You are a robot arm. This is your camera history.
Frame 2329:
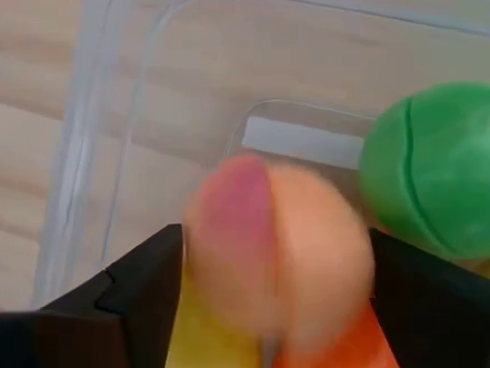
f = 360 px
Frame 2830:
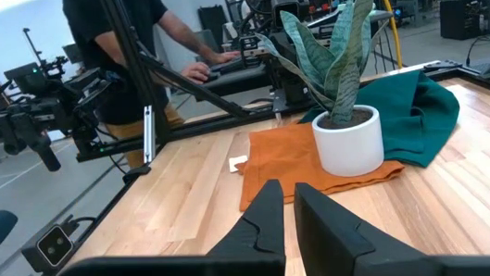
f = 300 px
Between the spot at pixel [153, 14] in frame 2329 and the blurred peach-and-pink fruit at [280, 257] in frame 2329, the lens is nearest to the blurred peach-and-pink fruit at [280, 257] in frame 2329.
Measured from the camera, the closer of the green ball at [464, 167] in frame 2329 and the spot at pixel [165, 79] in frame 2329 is the green ball at [464, 167] in frame 2329.
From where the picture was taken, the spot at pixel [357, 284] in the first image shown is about 9.3 centimetres away.
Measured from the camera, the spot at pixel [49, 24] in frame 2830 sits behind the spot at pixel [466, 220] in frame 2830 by 389.6 centimetres.
